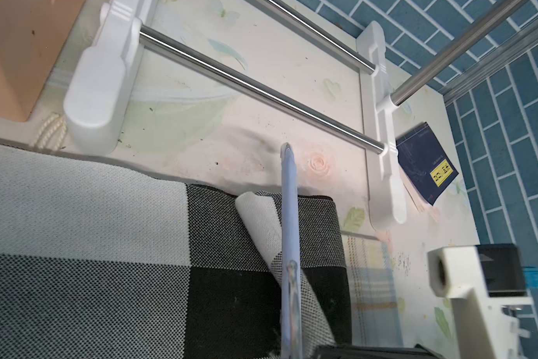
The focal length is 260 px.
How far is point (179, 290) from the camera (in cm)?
22.1
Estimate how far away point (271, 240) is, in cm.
26.0
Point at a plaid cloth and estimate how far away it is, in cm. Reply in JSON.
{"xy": [106, 294], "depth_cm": 19.5}
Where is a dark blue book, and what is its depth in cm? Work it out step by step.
Location: (425, 163)
Endpoints: (406, 132), (443, 190)
Size in pixels = sqrt((443 - 406)**2 + (190 - 132)**2) = 69 px
Real size ~ 13.3 cm
Distance = focal length * real size / size in pixels = 260 * 13.3 / 69 = 50.1 cm
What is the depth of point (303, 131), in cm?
38.1
